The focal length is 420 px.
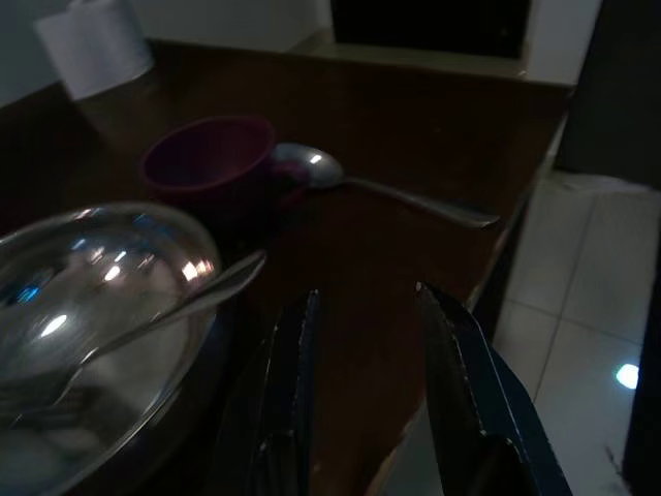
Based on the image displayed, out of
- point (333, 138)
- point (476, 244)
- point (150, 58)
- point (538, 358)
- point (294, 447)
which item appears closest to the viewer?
point (294, 447)

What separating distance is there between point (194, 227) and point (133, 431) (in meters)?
0.118

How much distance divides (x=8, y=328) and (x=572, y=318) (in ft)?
3.291

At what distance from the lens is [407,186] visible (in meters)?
0.347

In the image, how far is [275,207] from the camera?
32.3cm

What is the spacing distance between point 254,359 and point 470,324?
0.143ft

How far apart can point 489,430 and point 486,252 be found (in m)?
0.234

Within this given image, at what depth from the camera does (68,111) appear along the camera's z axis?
0.567 metres

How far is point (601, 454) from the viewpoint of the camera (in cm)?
72.7

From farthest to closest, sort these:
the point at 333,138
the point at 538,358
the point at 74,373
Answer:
the point at 538,358
the point at 333,138
the point at 74,373

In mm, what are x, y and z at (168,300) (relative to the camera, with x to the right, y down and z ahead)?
(-96, 30, 242)

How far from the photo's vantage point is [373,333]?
249 millimetres

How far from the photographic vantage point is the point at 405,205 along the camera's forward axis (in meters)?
0.327

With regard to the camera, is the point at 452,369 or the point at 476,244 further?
the point at 476,244

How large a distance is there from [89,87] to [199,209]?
0.446 meters

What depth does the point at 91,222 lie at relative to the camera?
263 mm

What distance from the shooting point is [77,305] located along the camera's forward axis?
250mm

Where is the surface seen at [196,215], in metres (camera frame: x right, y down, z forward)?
(-0.092, -0.022, 0.280)

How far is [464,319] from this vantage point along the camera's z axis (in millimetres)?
87

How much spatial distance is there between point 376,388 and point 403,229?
0.125 meters

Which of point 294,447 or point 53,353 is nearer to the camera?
point 294,447

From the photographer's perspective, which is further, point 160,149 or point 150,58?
point 150,58

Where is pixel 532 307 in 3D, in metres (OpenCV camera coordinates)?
(0.455, 0.138, 0.970)
